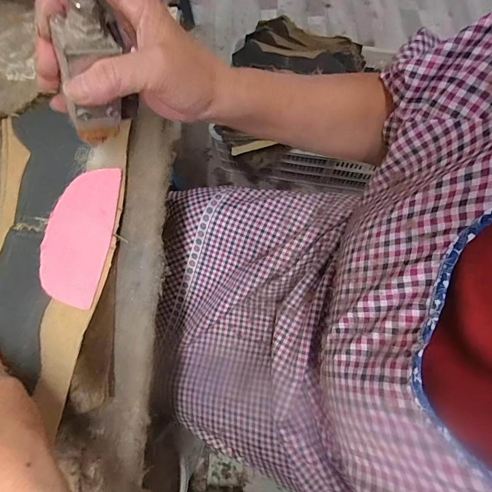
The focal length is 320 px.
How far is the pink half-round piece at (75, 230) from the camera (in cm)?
29.3
